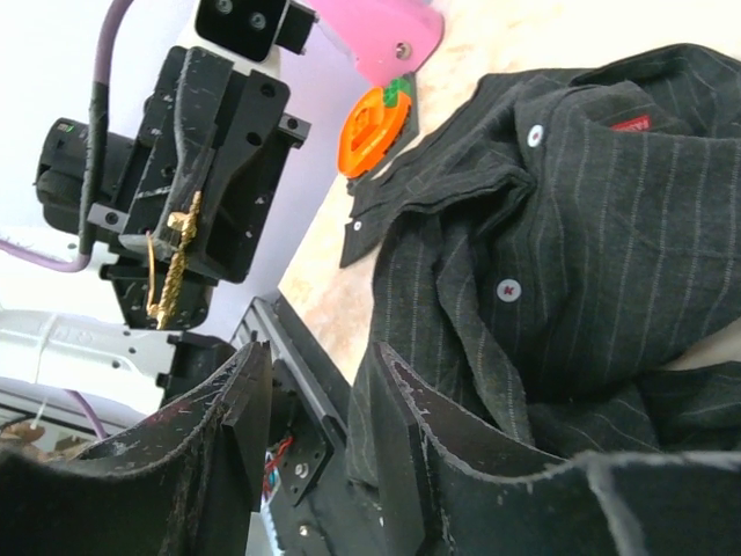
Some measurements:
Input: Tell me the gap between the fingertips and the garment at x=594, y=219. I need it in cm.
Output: 14.2 centimeters
